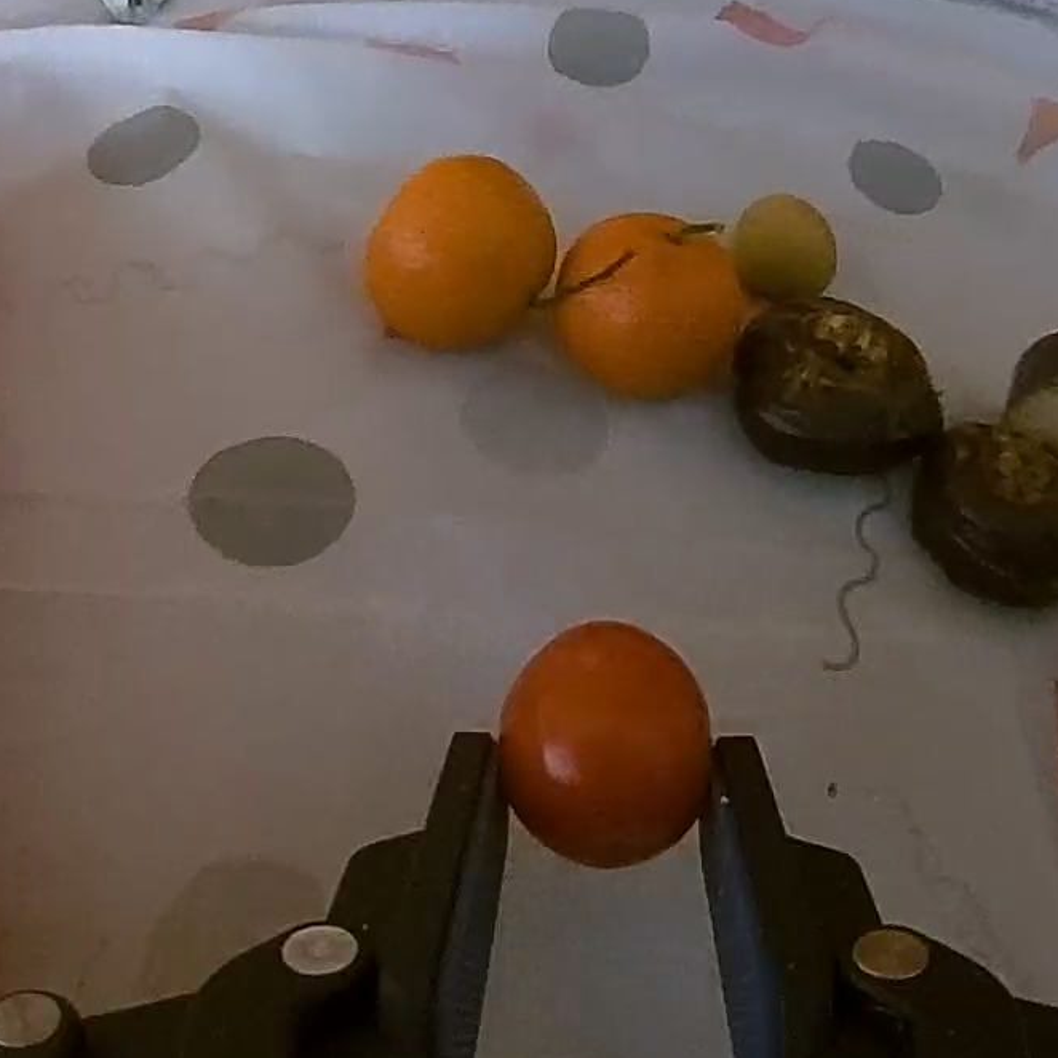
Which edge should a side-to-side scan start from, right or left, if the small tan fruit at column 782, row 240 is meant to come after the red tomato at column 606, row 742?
left
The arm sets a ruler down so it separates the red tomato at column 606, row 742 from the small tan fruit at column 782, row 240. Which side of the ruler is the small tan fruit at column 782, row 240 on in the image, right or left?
right
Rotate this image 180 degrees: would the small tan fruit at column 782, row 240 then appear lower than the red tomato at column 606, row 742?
yes
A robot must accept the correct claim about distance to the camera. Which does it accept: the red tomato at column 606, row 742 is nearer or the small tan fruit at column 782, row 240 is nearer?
the red tomato is nearer
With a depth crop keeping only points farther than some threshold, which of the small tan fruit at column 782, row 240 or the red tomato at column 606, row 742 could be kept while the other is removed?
the small tan fruit
